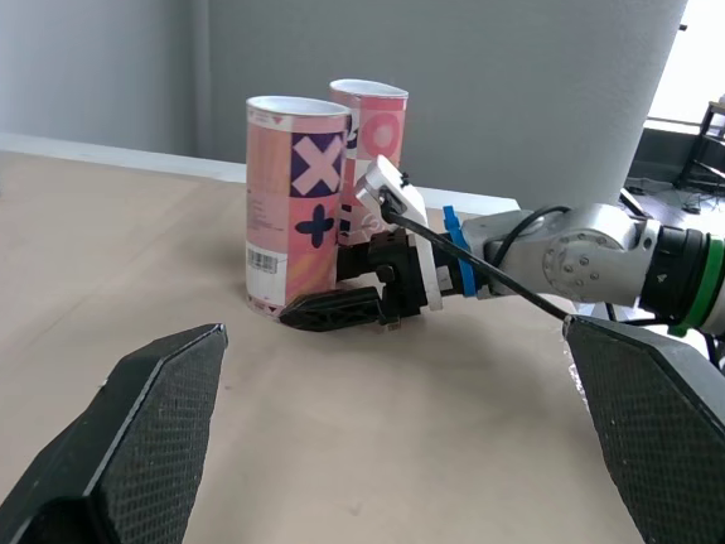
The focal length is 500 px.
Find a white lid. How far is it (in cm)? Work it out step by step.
Position in the image: (289, 105)
Endpoints: (247, 101), (348, 111)
Size in pixels = sqrt((348 - 247)^2 + (111 - 101)^2) = 101 px
Real size ≈ 6.7 cm
Distance from the camera = focal length * real size / size in pixels = 500 * 6.7 / 101 = 33.2 cm
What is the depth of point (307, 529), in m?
0.220
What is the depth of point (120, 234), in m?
0.468
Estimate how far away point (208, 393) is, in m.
0.093
